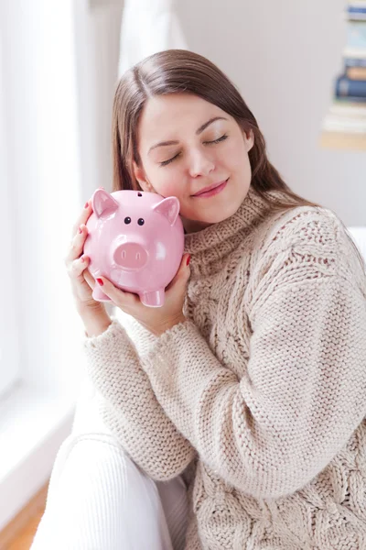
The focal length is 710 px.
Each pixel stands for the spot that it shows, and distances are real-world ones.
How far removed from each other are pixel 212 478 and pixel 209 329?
239 millimetres

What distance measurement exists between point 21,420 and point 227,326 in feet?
3.22

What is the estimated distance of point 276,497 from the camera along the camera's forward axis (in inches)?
41.3

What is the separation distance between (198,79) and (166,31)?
2.23 feet

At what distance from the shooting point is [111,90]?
6.42 ft

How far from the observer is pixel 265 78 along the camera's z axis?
2047 mm

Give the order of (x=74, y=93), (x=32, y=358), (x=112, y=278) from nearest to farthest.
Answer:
(x=112, y=278), (x=74, y=93), (x=32, y=358)

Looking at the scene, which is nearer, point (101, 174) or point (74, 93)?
point (74, 93)

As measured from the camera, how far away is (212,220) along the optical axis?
1.10 metres

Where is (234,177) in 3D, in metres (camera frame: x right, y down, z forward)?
(0.08, -0.15, 1.08)

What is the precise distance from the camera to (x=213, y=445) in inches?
40.9

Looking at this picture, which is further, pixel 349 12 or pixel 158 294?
pixel 349 12

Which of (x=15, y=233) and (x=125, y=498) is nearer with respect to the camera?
(x=125, y=498)

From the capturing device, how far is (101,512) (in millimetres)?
1040

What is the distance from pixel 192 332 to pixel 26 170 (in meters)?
0.82

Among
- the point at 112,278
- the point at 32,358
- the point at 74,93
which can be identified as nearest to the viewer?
the point at 112,278

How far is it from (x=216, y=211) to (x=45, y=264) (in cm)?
85

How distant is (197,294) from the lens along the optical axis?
1.18 metres

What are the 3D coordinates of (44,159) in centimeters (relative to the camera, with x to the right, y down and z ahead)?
(-34, -28, 173)

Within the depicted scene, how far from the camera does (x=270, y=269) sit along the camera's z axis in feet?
3.33

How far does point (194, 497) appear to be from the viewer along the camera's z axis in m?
1.17

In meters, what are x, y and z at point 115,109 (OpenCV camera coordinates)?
(-0.11, -0.27, 1.15)

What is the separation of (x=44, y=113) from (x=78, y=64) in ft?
0.47
